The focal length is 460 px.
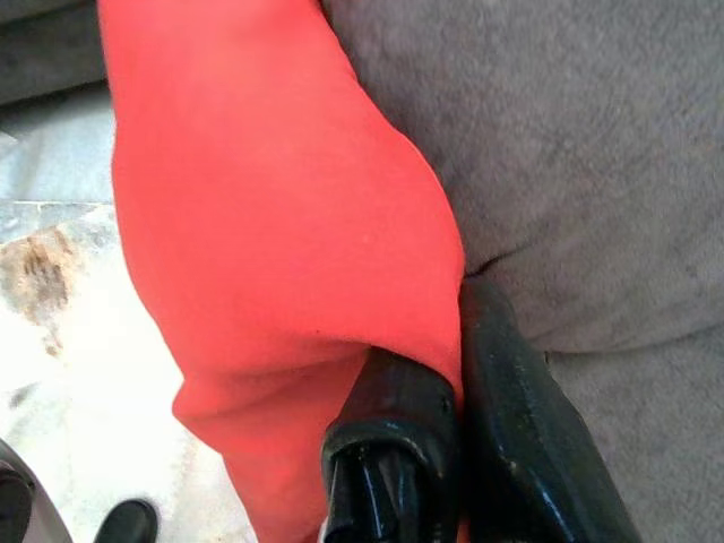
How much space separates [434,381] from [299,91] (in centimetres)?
7.1

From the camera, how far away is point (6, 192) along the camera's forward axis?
30.65 inches

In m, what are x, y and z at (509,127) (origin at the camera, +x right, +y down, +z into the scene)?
(0.039, -0.037, 0.120)

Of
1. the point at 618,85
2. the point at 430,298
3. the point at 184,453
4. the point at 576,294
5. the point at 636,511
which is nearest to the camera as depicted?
the point at 430,298

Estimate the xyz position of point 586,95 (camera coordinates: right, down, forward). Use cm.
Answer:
(5.7, -4.4, 11.5)

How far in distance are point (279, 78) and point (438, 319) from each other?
70 mm

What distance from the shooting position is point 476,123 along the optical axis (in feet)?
0.401

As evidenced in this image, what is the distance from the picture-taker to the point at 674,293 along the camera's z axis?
0.470 ft

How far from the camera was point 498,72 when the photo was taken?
0.119 meters

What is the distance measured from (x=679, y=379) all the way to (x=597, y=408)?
3.4cm

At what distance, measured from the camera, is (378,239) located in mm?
71

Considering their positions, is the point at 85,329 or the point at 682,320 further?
the point at 85,329

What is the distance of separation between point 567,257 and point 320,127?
83mm

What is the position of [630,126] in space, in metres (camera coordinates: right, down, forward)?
(0.069, -0.036, 0.116)

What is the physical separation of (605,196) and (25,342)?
78.2cm

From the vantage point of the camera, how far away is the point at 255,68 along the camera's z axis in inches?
4.18

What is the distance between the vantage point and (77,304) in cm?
67.8

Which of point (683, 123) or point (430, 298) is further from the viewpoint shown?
point (683, 123)

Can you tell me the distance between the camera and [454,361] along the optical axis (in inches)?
2.51

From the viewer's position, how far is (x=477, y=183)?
12.6 centimetres

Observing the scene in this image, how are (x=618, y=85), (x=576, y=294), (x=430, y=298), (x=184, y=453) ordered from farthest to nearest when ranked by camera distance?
1. (x=184, y=453)
2. (x=576, y=294)
3. (x=618, y=85)
4. (x=430, y=298)

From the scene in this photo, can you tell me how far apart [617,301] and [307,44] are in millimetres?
118

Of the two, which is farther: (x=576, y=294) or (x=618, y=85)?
(x=576, y=294)
